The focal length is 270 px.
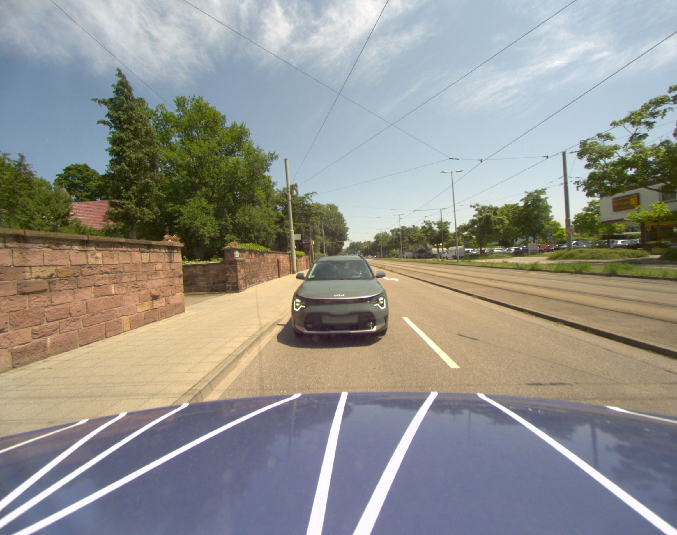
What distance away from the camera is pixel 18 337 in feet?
12.8

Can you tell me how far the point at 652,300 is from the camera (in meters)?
6.92

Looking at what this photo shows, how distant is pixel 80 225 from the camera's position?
65.6ft

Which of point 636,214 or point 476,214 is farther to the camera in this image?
point 476,214

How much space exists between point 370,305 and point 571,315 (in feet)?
17.3

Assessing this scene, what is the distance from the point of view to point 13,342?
12.6 feet

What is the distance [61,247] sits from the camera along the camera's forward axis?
448 centimetres

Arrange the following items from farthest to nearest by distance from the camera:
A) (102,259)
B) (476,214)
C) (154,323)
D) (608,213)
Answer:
(476,214), (608,213), (154,323), (102,259)

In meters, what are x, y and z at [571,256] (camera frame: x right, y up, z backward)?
(21.79, 1.08, -24.17)

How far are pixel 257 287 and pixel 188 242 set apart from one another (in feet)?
111

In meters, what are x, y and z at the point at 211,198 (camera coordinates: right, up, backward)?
(-15.66, 8.58, -33.05)

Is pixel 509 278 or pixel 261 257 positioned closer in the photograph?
pixel 509 278

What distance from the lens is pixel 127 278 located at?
19.1ft

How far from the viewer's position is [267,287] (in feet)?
48.4

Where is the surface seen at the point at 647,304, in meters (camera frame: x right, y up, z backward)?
(7.96, -0.94, -6.64)

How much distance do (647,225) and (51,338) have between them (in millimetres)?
42056

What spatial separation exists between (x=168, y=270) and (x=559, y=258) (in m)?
31.8

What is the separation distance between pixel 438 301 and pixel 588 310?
3915 mm

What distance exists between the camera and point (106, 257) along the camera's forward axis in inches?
210

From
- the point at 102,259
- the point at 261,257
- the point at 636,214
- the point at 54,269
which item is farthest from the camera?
the point at 636,214

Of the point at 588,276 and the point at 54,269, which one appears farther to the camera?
the point at 588,276

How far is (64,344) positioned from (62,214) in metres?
22.3

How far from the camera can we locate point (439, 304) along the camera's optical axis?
8.77 m
